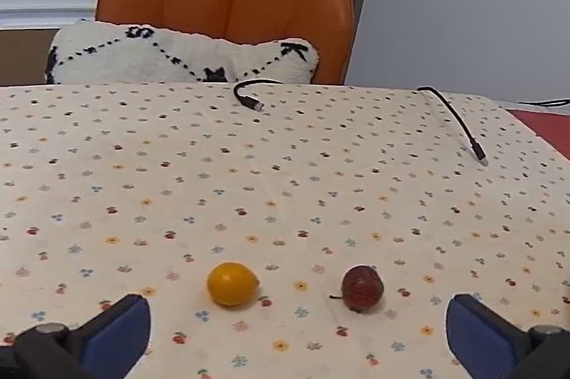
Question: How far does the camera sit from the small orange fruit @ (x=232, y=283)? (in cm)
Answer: 26.5 cm

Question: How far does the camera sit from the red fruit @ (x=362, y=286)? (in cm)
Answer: 28.0 cm

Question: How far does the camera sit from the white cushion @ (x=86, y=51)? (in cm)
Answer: 78.6 cm

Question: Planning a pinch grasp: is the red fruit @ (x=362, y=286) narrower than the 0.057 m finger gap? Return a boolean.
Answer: true

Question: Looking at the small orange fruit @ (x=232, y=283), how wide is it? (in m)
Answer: 0.027 m

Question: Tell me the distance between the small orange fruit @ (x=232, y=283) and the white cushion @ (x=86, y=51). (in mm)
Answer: 670 mm

